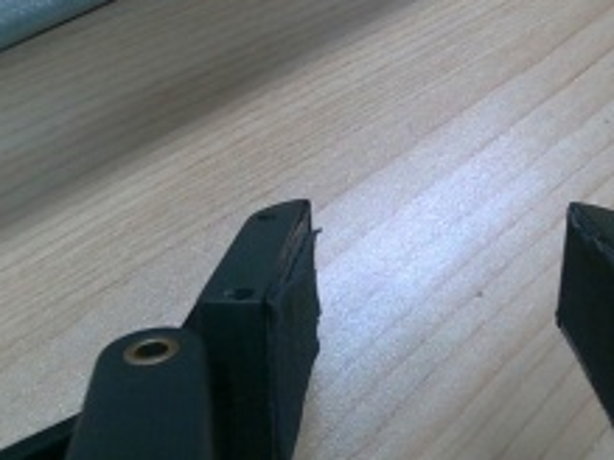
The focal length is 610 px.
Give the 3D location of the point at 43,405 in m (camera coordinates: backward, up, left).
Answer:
(-0.120, -0.033, 0.048)

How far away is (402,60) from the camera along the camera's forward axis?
16.0cm

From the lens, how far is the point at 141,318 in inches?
5.02

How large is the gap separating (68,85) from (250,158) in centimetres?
4.6

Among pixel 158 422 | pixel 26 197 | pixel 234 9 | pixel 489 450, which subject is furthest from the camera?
pixel 234 9

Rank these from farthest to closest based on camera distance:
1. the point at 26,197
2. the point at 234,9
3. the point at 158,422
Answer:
the point at 234,9, the point at 26,197, the point at 158,422

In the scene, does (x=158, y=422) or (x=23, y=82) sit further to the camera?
(x=23, y=82)

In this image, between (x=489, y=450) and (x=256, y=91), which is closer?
(x=489, y=450)

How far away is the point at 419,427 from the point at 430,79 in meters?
0.088

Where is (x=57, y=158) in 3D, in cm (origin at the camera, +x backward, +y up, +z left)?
(-14.4, 1.5, 5.4)

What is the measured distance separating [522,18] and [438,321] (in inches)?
3.77

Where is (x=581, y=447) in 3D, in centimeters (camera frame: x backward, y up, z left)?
(-11.4, -4.4, -5.5)

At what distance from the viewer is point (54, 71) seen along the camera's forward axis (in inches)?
6.10

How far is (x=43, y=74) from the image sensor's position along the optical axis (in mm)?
155

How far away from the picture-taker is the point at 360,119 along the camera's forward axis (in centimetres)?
15.1

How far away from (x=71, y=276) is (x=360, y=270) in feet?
0.193

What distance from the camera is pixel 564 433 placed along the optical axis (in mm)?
116

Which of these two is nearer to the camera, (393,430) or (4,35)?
(393,430)

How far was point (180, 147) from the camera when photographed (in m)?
0.146

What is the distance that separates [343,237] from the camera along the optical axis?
0.446 ft

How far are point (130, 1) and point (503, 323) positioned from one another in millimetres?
123

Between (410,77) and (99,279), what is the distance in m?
0.089

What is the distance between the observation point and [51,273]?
13.2cm
